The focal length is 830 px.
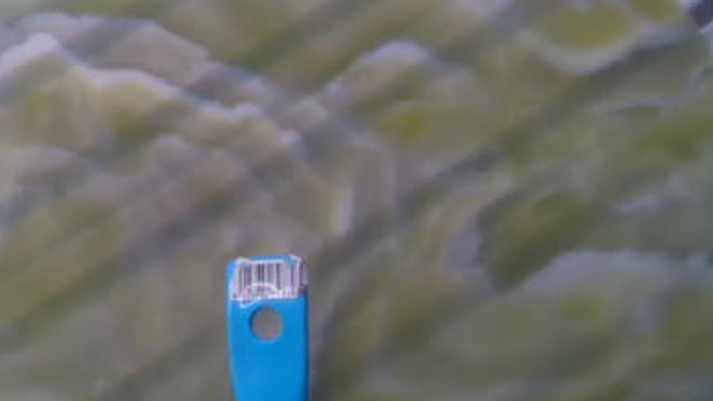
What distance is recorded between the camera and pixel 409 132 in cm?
31.3

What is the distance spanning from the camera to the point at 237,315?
15.1 cm

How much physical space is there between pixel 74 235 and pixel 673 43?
0.238m

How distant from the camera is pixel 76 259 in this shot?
290mm

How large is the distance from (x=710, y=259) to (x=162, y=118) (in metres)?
0.209

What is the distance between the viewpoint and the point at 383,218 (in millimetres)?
306

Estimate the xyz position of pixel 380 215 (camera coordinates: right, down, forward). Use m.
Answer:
(0.009, 0.005, 0.306)

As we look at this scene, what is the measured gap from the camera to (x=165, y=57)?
0.306m

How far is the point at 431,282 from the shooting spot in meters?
0.305

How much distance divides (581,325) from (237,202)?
0.133m

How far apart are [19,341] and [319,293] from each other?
0.107 metres

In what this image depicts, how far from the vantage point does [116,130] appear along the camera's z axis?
299 millimetres

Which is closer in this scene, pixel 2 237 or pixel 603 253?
pixel 2 237

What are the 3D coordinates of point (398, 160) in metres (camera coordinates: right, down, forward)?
(0.016, -0.015, 0.311)

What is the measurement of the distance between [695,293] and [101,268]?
21.7cm

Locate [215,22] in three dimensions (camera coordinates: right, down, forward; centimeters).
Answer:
(-5.3, -6.7, 31.0)

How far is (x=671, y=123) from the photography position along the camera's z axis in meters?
0.326

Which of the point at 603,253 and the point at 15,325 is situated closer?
the point at 15,325

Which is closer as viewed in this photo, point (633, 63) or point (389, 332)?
point (389, 332)

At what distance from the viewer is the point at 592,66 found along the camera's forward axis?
326 millimetres

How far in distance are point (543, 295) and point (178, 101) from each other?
0.499ft
